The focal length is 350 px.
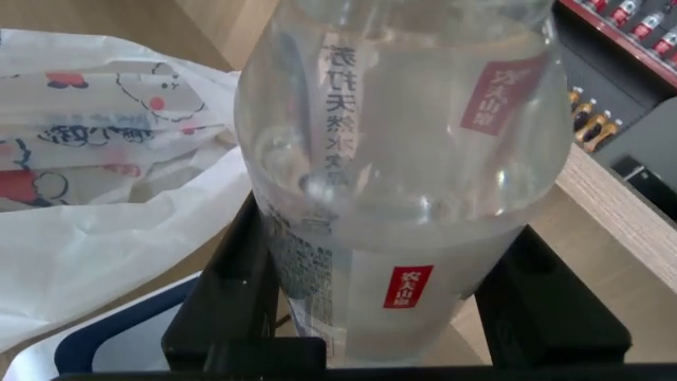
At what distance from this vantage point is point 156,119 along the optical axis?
0.35 metres

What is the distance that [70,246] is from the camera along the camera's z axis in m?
0.18

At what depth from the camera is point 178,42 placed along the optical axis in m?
0.54

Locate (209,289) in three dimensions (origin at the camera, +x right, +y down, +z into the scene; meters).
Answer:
(-0.028, 0.022, 0.075)

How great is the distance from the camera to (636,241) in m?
0.21

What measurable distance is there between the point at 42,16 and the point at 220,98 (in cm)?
24.5

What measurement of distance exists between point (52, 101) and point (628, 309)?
21.71 inches

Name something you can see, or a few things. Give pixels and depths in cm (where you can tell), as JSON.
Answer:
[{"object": "shopping bag", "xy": [95, 212], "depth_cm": 19.8}, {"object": "scanner", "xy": [116, 328], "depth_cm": 18.1}, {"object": "bottle", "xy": [402, 159]}]

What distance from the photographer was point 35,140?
28.0 cm

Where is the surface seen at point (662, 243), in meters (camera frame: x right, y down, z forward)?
(0.194, 0.033, 0.203)

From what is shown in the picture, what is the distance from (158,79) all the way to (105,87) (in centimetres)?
4.9

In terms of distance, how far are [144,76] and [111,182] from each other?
4.51 inches

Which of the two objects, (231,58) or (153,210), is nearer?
(153,210)

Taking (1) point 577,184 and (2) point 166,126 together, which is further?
(2) point 166,126

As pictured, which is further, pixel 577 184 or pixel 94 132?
pixel 94 132

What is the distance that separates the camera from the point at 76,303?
0.17m

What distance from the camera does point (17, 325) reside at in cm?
16.0

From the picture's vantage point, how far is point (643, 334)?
32.2 cm
